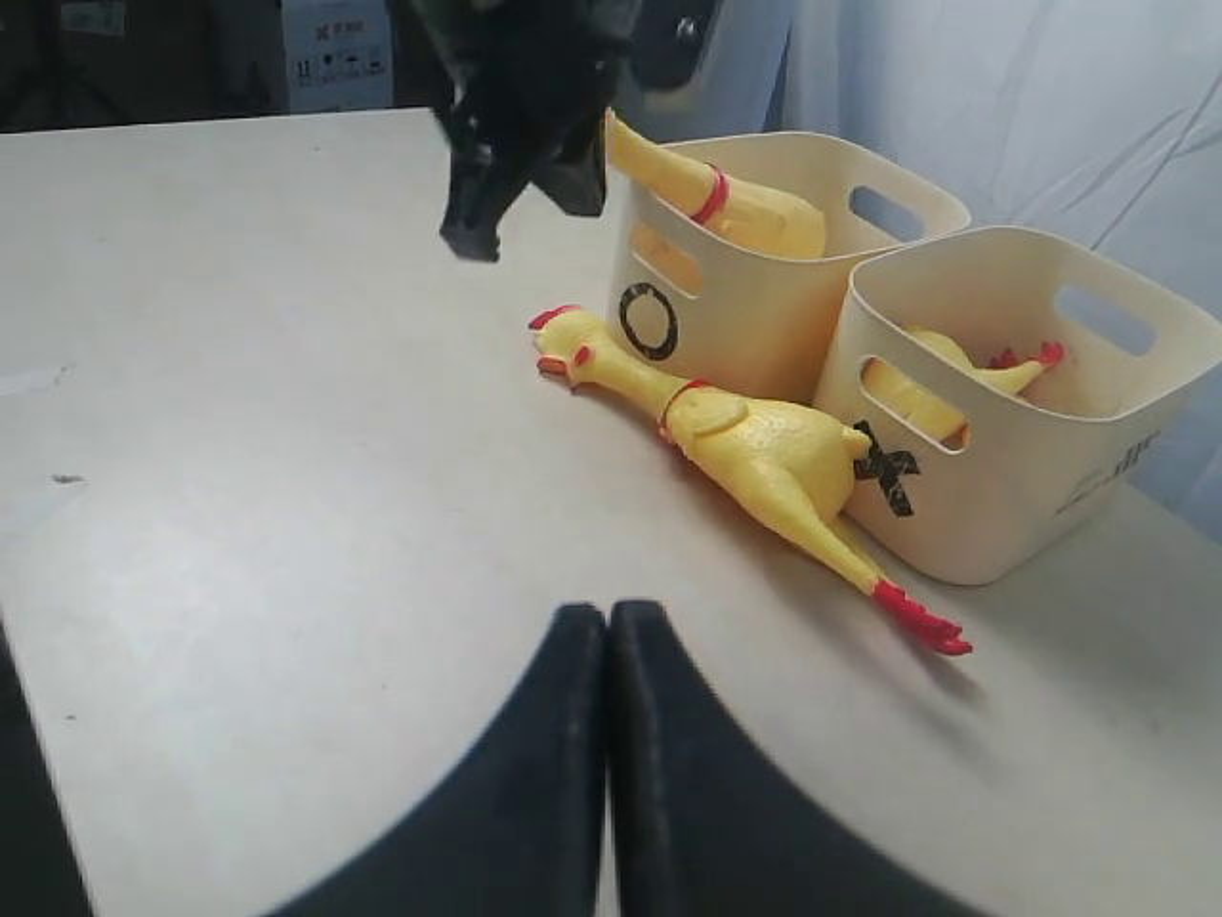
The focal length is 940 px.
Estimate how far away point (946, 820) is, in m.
0.450
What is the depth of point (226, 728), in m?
0.428
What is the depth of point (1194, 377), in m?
0.549
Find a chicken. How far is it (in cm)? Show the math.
Pixel: (783, 457)
Edges: (739, 502), (807, 407)
Size in pixels = √((807 − 739)² + (502 − 407)²) = 117 px
Actual size ≈ 7.2 cm
Depth = focal length × actual size ÷ size in pixels = 940 × 7.2 ÷ 117 = 57.8 cm
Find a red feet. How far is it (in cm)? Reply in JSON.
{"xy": [936, 631], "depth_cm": 49.1}
